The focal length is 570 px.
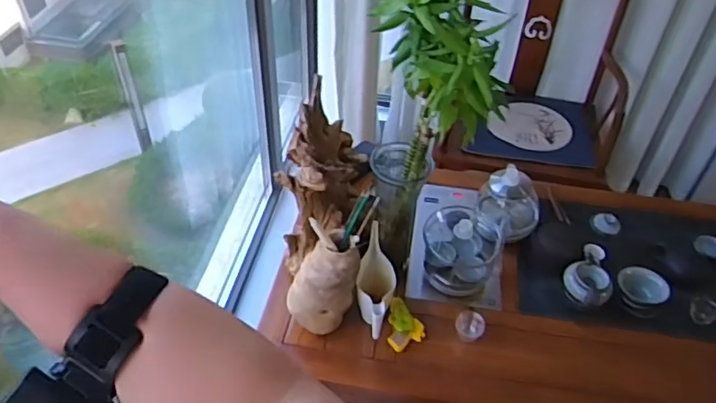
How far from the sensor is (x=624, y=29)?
201.5 centimetres

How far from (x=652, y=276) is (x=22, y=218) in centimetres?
110.5

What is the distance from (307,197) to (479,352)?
0.43 meters

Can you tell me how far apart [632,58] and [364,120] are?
0.98 metres

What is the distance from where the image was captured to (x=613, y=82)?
73.96 inches

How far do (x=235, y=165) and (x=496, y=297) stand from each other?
1.36 meters

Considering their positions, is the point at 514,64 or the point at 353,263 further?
the point at 514,64

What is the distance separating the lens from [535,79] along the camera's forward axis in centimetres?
206.9

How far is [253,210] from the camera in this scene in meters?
2.05

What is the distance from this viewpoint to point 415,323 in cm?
107.5

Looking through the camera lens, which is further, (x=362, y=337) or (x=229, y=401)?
(x=362, y=337)

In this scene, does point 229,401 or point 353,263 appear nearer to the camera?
point 229,401

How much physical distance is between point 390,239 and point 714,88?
56.92 inches

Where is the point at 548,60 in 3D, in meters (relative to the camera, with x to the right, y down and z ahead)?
(0.709, -0.523, 2.112)

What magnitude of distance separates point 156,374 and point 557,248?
3.396 ft

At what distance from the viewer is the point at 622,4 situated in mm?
1810

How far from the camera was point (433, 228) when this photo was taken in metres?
1.17

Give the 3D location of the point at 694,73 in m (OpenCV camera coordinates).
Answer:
(1.140, -0.434, 1.921)

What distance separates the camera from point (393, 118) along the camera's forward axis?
2355 mm

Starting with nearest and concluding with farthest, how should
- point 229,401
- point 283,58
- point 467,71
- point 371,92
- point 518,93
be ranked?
point 229,401, point 467,71, point 371,92, point 518,93, point 283,58

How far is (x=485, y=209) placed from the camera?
1.26 meters

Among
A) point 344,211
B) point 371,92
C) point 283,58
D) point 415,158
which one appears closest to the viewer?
point 415,158

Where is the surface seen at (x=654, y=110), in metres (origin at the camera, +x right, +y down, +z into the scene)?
(1.069, -0.326, 2.041)
